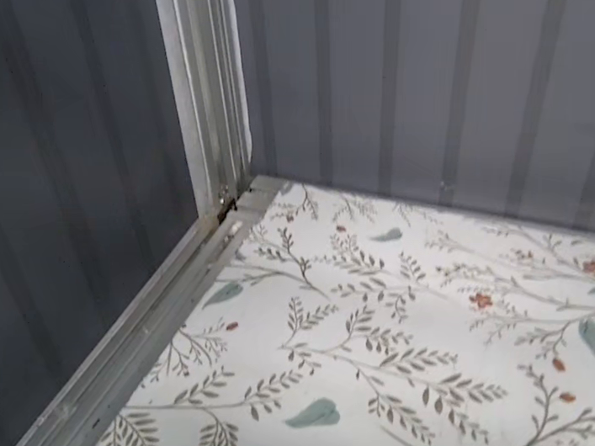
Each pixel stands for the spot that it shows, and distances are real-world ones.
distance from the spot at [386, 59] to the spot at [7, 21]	26.4 centimeters
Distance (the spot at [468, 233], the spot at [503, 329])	9.8 centimeters
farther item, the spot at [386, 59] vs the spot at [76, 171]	the spot at [386, 59]
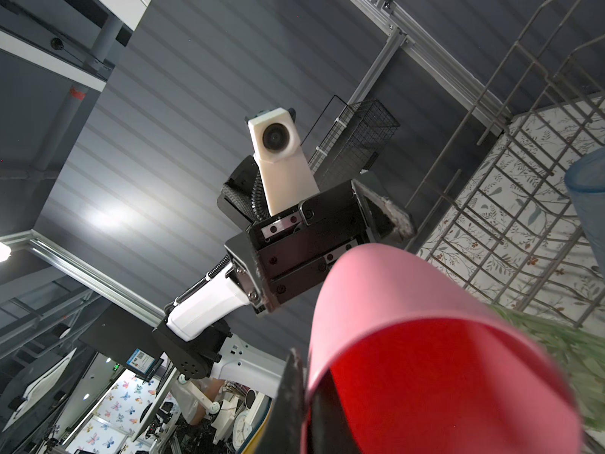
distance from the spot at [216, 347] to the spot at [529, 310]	51.8 centimeters
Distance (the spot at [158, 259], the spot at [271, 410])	80.7 centimeters
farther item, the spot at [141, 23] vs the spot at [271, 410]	the spot at [141, 23]
